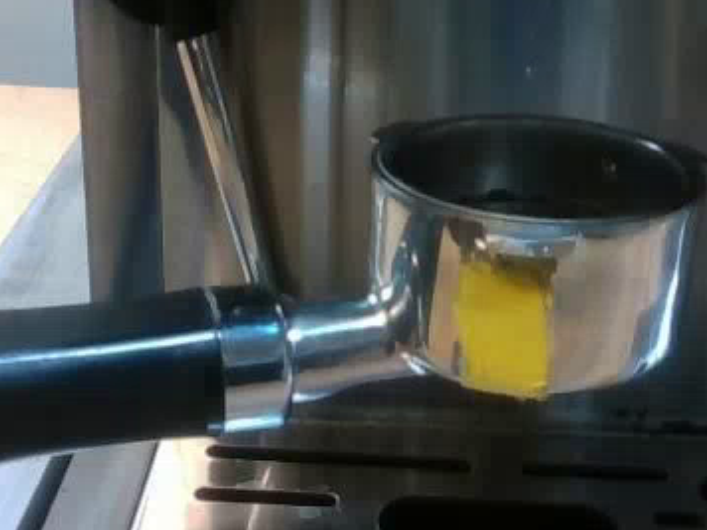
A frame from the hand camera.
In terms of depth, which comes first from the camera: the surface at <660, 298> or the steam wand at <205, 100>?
The surface at <660, 298>.
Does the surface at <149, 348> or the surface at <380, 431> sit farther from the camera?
The surface at <380, 431>.
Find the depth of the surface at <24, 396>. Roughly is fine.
Around 8 inches.
